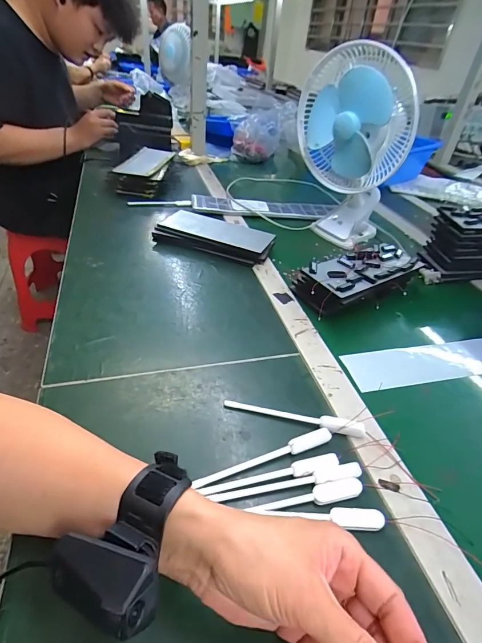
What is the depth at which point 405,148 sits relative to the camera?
0.56 meters

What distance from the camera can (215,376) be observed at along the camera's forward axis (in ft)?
1.36

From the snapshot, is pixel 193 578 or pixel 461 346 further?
pixel 461 346

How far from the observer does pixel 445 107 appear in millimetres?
1279

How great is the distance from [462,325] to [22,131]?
1130mm

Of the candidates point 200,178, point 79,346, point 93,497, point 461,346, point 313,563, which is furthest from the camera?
point 200,178

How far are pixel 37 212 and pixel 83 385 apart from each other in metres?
0.97

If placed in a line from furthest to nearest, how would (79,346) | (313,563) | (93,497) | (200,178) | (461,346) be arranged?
(200,178)
(461,346)
(79,346)
(93,497)
(313,563)

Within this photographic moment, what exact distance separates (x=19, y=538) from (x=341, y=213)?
71.7 cm

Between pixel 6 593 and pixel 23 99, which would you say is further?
pixel 23 99

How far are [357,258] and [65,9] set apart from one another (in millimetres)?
1075

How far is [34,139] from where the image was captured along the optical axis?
97.7 centimetres

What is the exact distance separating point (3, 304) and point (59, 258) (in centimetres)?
35.1

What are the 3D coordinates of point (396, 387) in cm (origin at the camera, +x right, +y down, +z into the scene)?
(18.8, 8.0, 43.2)

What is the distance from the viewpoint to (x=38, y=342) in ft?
4.81

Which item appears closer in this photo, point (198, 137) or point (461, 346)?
point (461, 346)

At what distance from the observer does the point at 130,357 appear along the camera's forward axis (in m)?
0.42

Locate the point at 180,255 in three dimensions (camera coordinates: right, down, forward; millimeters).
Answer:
(-105, -114, 620)

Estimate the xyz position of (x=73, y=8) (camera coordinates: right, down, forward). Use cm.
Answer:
(-44.5, -83.4, 95.3)

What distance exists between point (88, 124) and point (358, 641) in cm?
120.2

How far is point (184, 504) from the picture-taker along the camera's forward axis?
22.3cm

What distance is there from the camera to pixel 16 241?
4.342ft

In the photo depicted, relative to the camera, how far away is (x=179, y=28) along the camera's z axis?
1450mm
